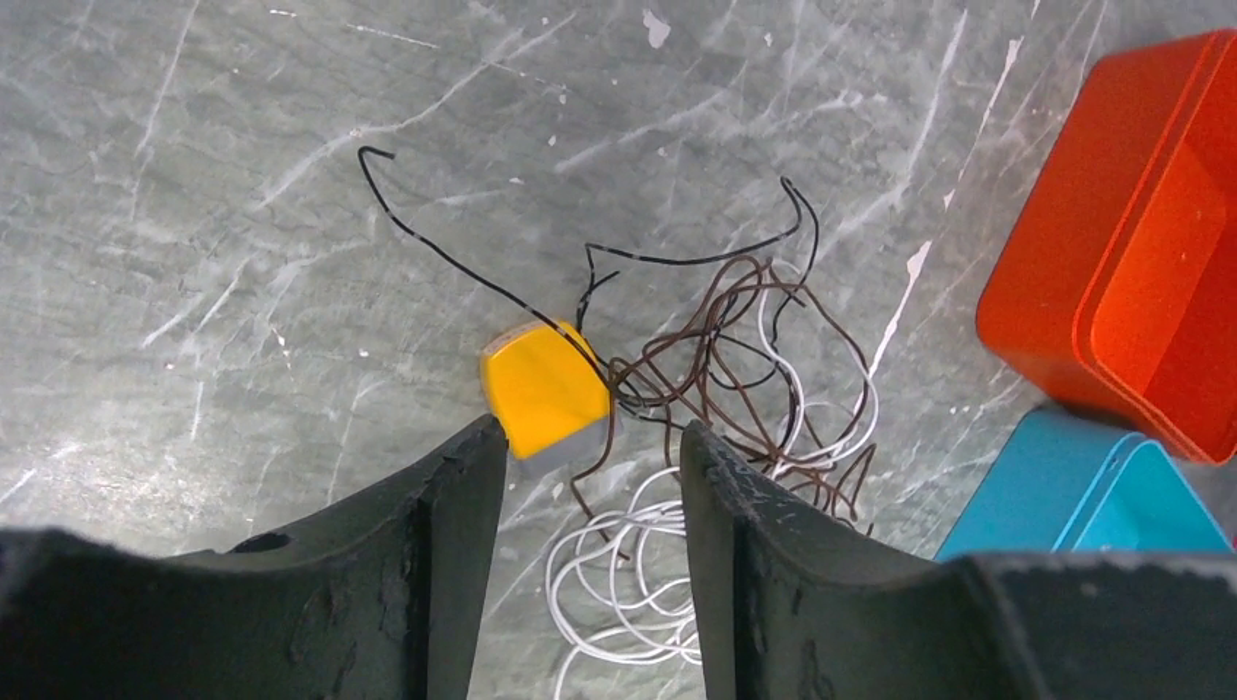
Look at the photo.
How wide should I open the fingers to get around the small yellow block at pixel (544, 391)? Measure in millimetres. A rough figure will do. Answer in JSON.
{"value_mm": 39}
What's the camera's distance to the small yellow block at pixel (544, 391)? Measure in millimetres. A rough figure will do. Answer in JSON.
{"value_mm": 230}
